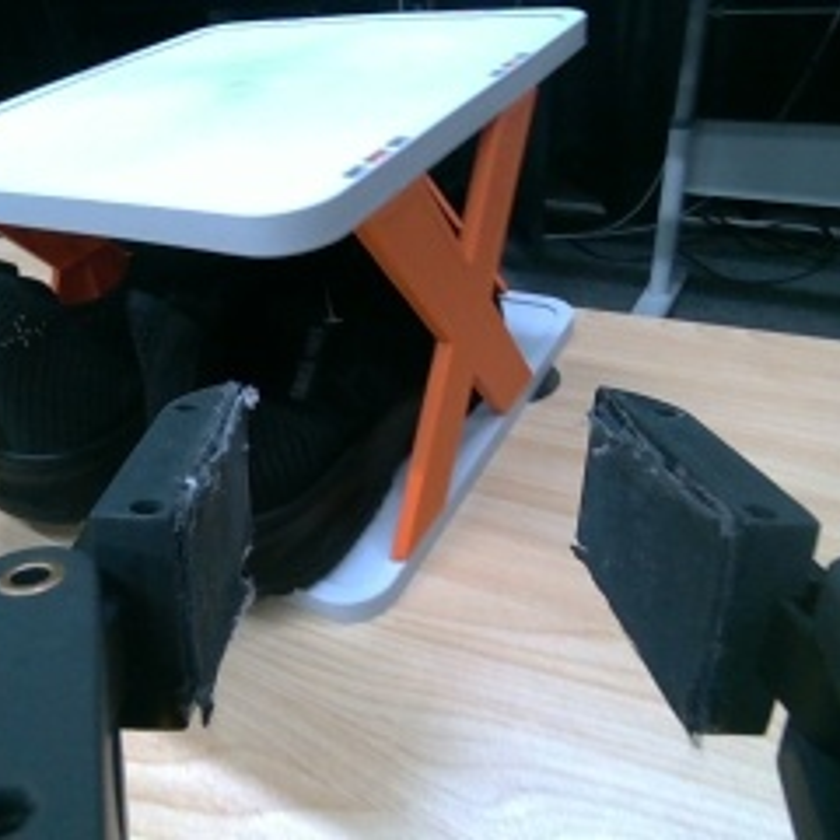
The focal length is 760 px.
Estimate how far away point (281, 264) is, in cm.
34.4
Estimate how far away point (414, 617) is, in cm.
30.5
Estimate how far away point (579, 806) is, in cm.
23.8
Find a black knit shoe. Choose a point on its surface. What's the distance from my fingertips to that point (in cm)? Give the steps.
Where the fingertips would meet: pixel (415, 464), depth ≈ 11.2 cm
Black knit shoe: pixel (54, 386), depth ≈ 33.3 cm
Forward = object depth - fingertip depth = 33.3 - 11.2 = 22.1 cm
Right of the fingertips ≈ -14.1 cm
Down from the fingertips ≈ -2.1 cm
Distance = √(forward² + right² + down²) = √(22.1² + (-14.1)² + (-2.1)²) = 26.3 cm
